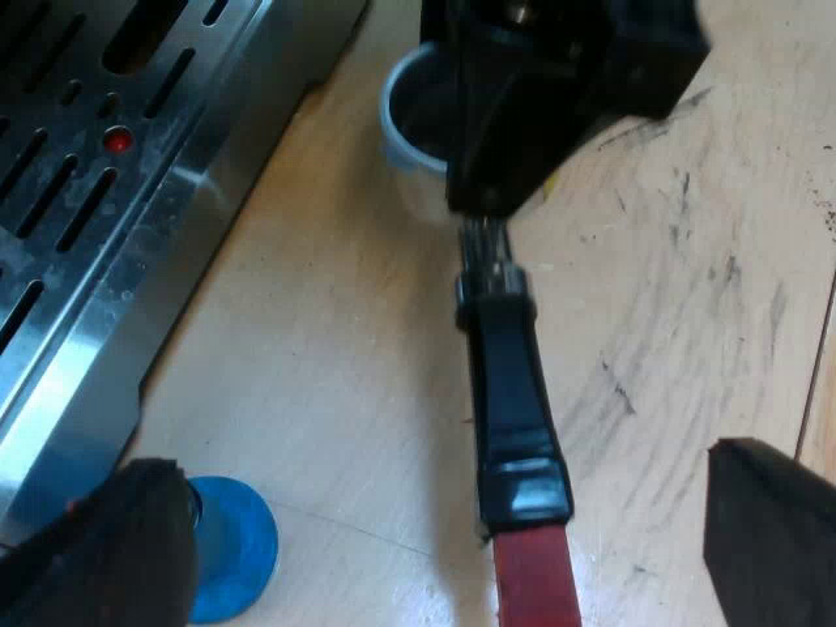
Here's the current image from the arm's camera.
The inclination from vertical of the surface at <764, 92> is 90 deg.
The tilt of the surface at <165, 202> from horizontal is 25 deg.
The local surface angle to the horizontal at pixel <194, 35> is 2 deg.
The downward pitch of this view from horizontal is 64 deg.
